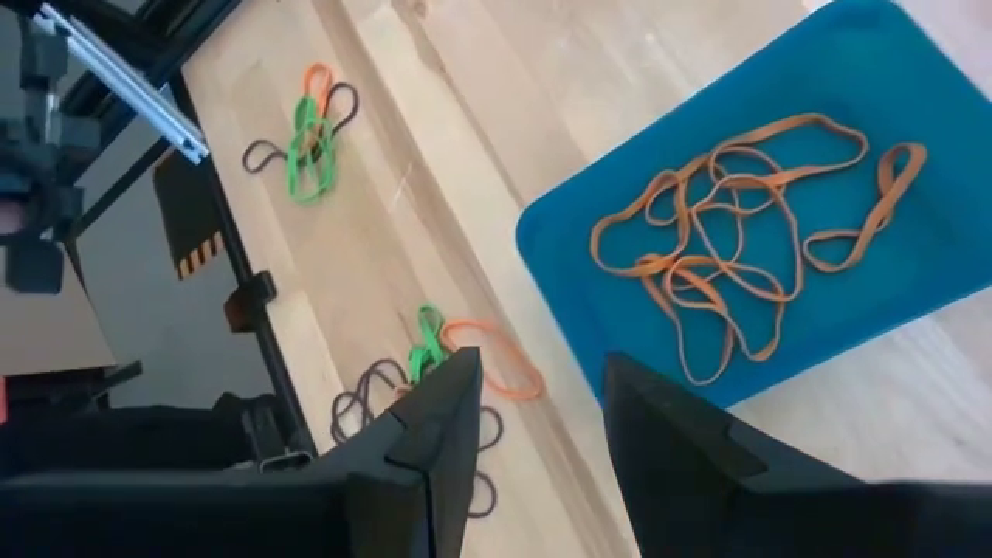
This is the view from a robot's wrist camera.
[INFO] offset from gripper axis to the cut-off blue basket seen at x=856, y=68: right 15.8 centimetres; up 6.7 centimetres
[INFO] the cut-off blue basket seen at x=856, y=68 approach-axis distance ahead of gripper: 16.0 centimetres
